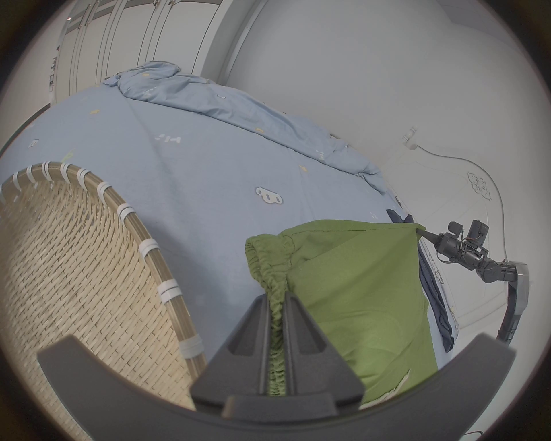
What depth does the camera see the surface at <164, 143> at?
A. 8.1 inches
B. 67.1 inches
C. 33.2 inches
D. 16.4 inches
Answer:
A
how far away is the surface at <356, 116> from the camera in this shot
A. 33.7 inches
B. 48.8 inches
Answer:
B
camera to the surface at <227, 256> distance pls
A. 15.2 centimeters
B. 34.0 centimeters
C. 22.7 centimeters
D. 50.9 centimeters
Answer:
A
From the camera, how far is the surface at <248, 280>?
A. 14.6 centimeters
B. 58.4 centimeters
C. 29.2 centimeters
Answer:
A
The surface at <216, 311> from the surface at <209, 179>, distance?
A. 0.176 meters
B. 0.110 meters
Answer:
A
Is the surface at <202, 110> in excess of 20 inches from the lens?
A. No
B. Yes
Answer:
A
